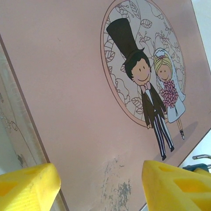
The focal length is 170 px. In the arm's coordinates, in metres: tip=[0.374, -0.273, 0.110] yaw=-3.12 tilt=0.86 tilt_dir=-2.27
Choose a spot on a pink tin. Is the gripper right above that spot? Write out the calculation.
Pink tin: pixel (74, 88)
Going straight down, the gripper lands at: (86, 167)
Error right in the picture: about -0.009 m
Error up in the picture: about 0.045 m
Picture right, in the arm's axes = (cos(yaw), sin(yaw)) = (cos(-3.12), sin(-3.12)) = (-1.000, -0.022)
Picture up, in the arm's axes = (-sin(yaw), cos(yaw)) = (0.022, -1.000)
Move = error right * picture right + error up * picture up = -0.009 * (-1.000, -0.022) + 0.045 * (0.022, -1.000) = (0.010, -0.045) m
Goal = tip + move = (0.374, -0.273) + (0.010, -0.045) = (0.384, -0.318) m
Distance to move = sqrt(0.010^2 + (-0.045)^2) = 0.046 m
Lined up (within 0.02 m)? 0.046 >= 0.02, so no
